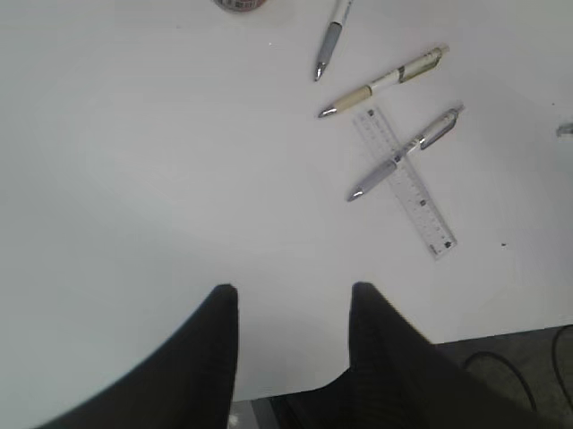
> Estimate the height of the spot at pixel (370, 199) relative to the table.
approximately 0 inches
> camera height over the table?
approximately 15 inches
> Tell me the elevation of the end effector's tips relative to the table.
approximately 10 inches
